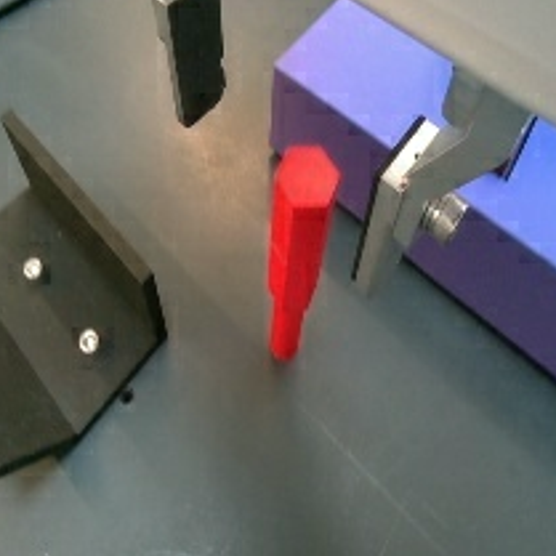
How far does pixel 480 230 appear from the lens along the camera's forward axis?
20.7 centimetres

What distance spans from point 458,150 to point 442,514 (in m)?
0.148

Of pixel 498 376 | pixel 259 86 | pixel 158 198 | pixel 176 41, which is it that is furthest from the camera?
pixel 259 86

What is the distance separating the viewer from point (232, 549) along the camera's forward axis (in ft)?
0.601

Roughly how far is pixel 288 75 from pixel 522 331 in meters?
0.162

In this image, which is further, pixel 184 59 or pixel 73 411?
pixel 73 411

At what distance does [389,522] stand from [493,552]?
4.6 centimetres

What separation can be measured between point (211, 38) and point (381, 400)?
15.2cm

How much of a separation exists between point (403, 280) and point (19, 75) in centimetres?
29.4

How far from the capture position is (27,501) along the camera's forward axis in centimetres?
18.3

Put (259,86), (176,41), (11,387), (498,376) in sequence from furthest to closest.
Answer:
(259,86) > (498,376) > (11,387) > (176,41)

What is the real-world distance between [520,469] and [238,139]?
216 mm

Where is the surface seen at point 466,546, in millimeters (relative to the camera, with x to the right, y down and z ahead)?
(84, 90, 191)

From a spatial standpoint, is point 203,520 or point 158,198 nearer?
point 203,520

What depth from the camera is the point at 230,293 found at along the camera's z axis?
23.5 cm

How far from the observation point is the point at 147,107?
0.291 m

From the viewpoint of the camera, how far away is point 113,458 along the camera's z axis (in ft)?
0.635

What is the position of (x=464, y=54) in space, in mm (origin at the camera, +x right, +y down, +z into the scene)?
(30, -27, 67)

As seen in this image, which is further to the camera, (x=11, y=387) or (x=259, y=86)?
(x=259, y=86)

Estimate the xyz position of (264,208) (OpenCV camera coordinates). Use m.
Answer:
(-0.009, -0.033, 0.261)

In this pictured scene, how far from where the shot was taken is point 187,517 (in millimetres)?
187

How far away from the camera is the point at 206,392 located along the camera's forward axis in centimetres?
21.1

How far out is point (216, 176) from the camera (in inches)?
10.59
